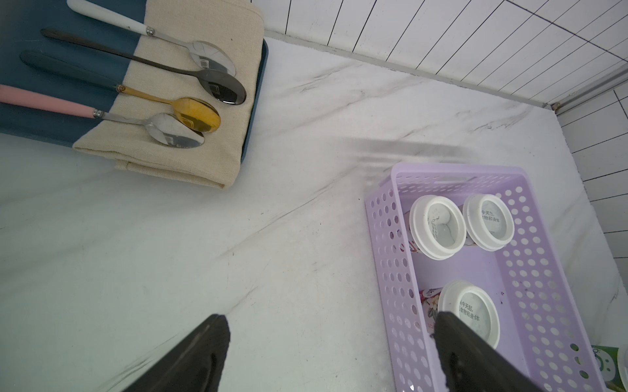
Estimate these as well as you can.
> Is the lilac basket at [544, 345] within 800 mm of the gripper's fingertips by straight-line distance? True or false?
True
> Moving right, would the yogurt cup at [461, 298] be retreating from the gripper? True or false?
True
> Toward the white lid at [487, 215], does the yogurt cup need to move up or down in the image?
Up
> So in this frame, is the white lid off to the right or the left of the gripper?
Right
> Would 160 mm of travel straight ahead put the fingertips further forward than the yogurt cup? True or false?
True
